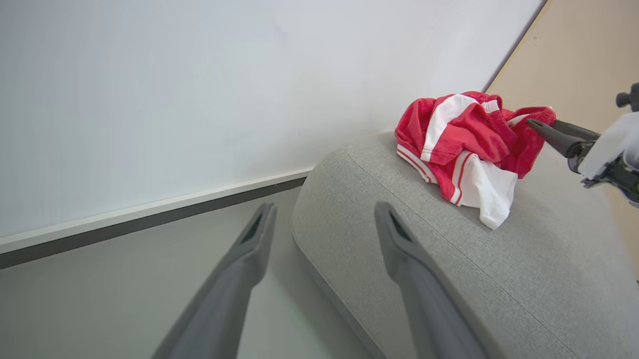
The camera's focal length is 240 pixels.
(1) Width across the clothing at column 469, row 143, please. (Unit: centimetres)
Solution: 23.2 cm
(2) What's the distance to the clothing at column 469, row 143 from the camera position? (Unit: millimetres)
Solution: 356 mm
